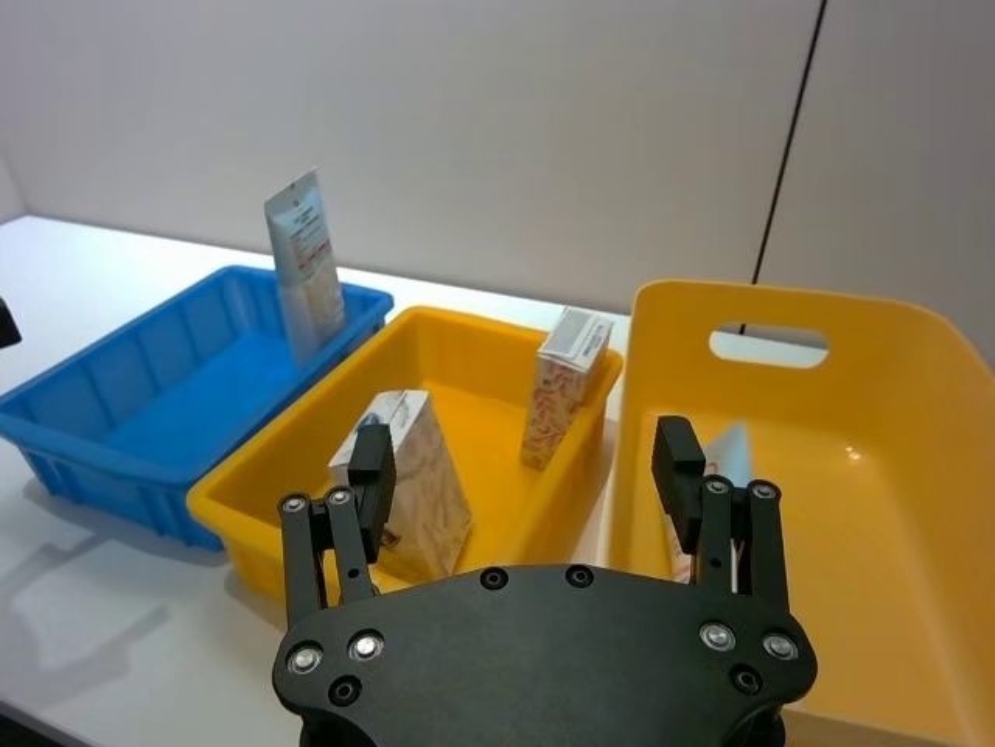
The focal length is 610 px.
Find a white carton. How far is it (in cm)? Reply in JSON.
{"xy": [571, 350], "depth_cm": 37.9}
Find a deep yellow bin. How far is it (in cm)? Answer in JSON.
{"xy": [876, 439], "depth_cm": 44.0}
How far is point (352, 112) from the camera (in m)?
0.62
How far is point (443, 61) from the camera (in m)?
0.56
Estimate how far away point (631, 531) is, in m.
0.40
